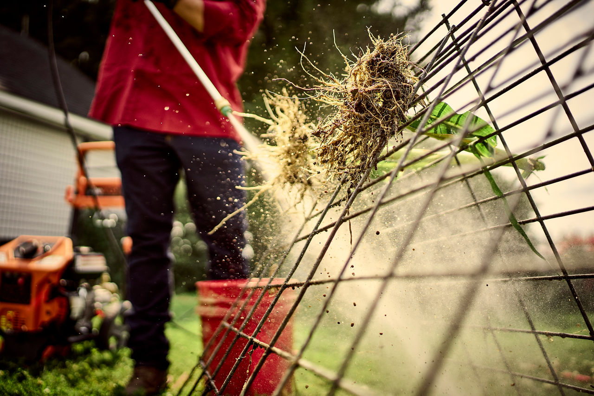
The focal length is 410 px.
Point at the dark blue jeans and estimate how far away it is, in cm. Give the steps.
Pixel: (156, 221)
Endpoints: (152, 366), (188, 136)
Size in pixels = √((188 − 152)² + (366 − 136)²) = 233 px
True size ≈ 67.1 cm
Distance = focal length × true size / size in pixels = 410 × 67.1 / 233 = 118.1 cm
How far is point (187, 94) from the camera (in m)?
1.21
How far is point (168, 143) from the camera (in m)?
1.20
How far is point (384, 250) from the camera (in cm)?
98.4
